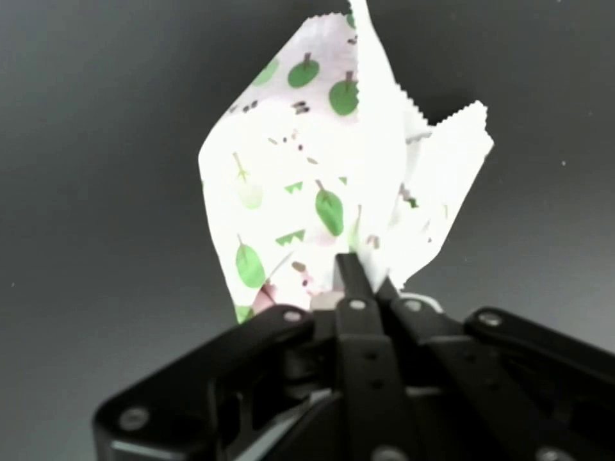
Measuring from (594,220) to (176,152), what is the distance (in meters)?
0.266

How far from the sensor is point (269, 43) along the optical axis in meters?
0.235

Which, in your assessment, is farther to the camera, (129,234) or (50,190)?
(129,234)

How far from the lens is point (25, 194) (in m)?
0.268

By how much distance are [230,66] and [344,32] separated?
0.061 metres

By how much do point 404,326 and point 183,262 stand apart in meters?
0.213

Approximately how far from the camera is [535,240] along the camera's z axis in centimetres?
32.1

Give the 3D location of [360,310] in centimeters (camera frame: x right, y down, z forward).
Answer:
(1.4, 2.1, 12.6)

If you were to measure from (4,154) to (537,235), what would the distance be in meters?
0.330

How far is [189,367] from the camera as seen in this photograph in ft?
0.320

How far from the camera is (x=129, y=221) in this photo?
28.5 cm

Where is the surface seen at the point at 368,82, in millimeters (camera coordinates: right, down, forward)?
(21, -52, 167)

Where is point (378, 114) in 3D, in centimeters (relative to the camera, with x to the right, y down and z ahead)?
(2.5, -4.1, 16.9)

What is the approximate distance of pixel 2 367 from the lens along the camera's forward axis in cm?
34.6

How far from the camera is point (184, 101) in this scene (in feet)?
0.809

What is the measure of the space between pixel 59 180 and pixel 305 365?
0.697ft

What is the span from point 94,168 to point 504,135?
0.235 m

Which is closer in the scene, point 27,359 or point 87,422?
point 27,359

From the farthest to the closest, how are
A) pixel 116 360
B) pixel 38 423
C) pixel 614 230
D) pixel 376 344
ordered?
pixel 38 423, pixel 116 360, pixel 614 230, pixel 376 344

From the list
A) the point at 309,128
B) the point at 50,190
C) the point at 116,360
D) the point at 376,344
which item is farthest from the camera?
the point at 116,360

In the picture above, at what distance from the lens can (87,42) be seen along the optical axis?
0.226 meters

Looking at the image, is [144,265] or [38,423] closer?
[144,265]

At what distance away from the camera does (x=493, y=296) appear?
34.6 centimetres
